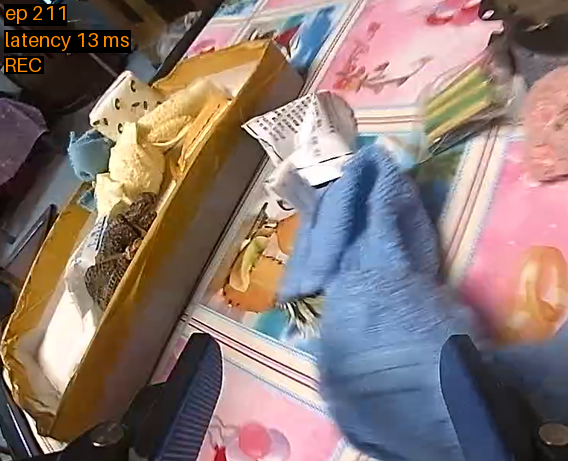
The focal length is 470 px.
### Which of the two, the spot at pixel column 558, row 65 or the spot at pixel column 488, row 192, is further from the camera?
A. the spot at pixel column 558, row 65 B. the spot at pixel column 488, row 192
B.

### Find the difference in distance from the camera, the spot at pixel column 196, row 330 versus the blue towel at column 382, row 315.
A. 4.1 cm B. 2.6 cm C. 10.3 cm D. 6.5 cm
C.

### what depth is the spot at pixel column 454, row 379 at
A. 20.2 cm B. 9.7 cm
B.

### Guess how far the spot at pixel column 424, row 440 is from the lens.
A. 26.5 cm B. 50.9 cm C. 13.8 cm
C.

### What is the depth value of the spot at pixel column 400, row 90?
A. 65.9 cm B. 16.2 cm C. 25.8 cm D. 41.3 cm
C.

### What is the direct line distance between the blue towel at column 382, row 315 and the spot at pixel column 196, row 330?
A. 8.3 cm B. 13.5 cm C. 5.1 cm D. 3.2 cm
B.

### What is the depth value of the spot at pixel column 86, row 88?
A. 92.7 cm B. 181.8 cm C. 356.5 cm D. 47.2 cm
C.

